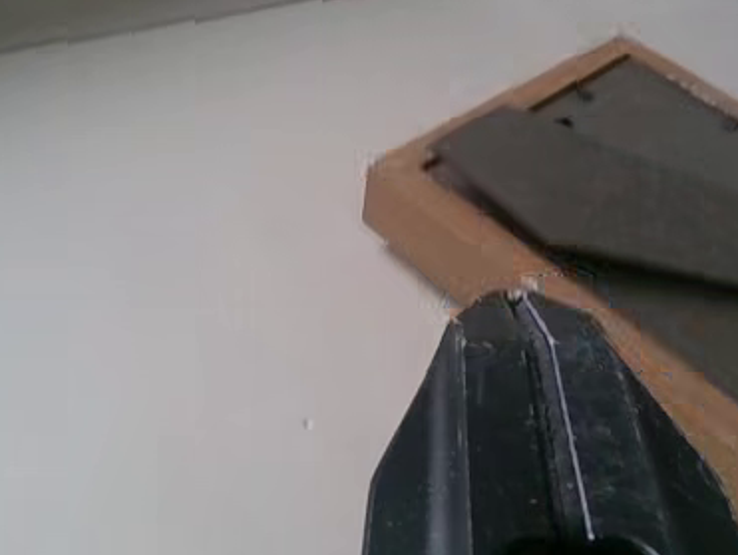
- Work out how far the surface at (285, 372) is from the camera's viewpoint. Answer in a sentence.
- From the viewpoint of this photo, the surface at (285, 372) is 16.0 centimetres away.
- If I'm looking through this camera, how far away is the surface at (719, 174)? Answer in a sentence.
- The distance from the camera to the surface at (719, 174) is 18.6 centimetres.
- From this vantage point, how far off is the surface at (532, 170)? Answer in a sentence.
- The surface at (532, 170) appears at a camera distance of 17.3 centimetres.
- I need to know which of the surface at (705, 490) and the surface at (255, 546) is farther from the camera. Answer in a sentence.
- Of the pair the surface at (705, 490) and the surface at (255, 546), the one farther out is the surface at (255, 546).
- I need to know if the surface at (567, 271) is closer than 10 centimetres to the camera. Return a boolean.
- False
- Say the depth of the surface at (506, 361). Answer in a sentence.
- From the lens, the surface at (506, 361) is about 7.3 centimetres away.
